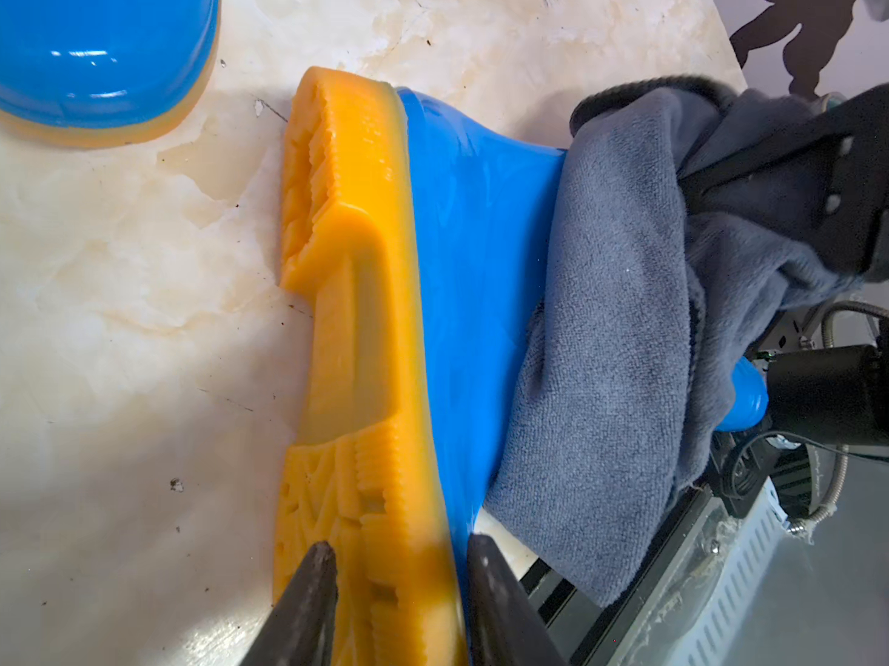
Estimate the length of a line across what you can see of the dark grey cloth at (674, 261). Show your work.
Real size: about 21.8 cm
Endpoints: (490, 510), (796, 99)
Size in the image = sqrt((796 - 490)^2 + (510 - 99)^2) = 512 px
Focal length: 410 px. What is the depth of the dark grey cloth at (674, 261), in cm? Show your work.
Distance from the camera = focal length * real size / size in the image = 410 * 21.8 / 512 = 17.5 cm
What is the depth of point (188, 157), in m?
0.157
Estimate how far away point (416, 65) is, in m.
0.219
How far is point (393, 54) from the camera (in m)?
0.213
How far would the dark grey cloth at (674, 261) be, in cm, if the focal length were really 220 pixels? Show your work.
Distance from the camera = focal length * real size / size in the image = 220 * 21.8 / 512 = 9.4 cm
